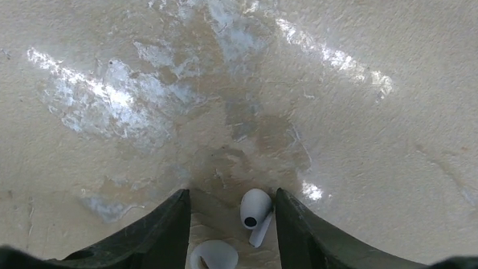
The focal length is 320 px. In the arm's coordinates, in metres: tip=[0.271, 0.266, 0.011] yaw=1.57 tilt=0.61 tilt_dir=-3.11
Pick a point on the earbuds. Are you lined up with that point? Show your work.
Earbuds: pixel (255, 209)
Where the gripper would land, going straight down: (232, 194)
Gap right in the image ≈ 0.011 m
Gap up in the image ≈ -0.005 m
Image right, in the arm's axes = (cos(yaw), sin(yaw)) = (cos(1.57), sin(1.57)) = (0.001, 1.000)
Image up, in the arm's axes = (-sin(yaw), cos(yaw)) = (-1.000, 0.001)
Move = gap right * image right + gap up * image up = 0.011 * (0.001, 1.000) + (-0.005) * (-1.000, 0.001) = (0.005, 0.011) m
New position = tip + move = (0.271, 0.266) + (0.005, 0.011) = (0.276, 0.277) m
Length of the move = sqrt(0.005^2 + 0.011^2) = 0.012 m
Lined up (within 0.02 m)? 0.012 < 0.02, so yes
